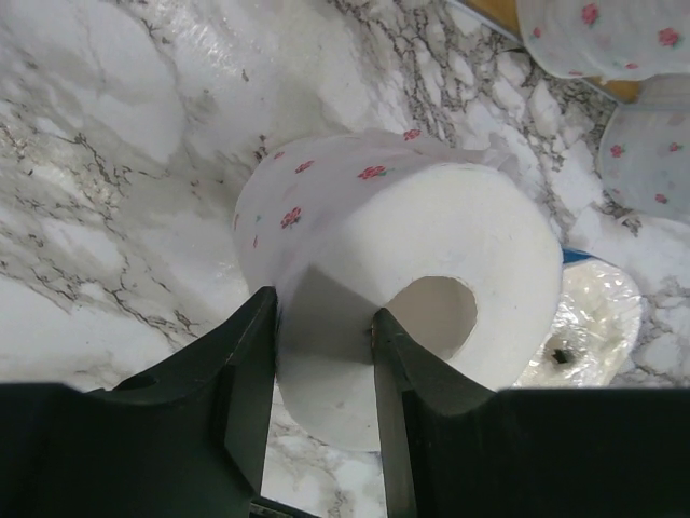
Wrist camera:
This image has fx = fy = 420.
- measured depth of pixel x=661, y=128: 28 cm
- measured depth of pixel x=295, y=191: 17 cm
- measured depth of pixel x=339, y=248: 12 cm
